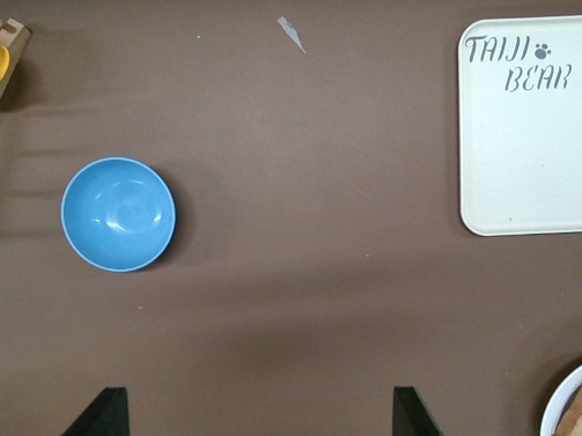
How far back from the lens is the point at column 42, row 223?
The distance from the camera to the point at column 42, row 223 is 57.4 centimetres.
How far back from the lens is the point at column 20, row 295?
The distance from the camera to the point at column 20, row 295 is 58.0 centimetres.
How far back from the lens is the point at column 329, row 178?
The distance from the camera to the point at column 329, row 178 is 56.6 centimetres.
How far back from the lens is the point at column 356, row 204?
The distance from the camera to the point at column 356, row 204 is 56.8 centimetres.
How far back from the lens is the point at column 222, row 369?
The distance from the camera to the point at column 222, row 369 is 58.3 centimetres.
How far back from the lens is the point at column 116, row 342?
The distance from the camera to the point at column 116, row 342 is 58.2 centimetres.
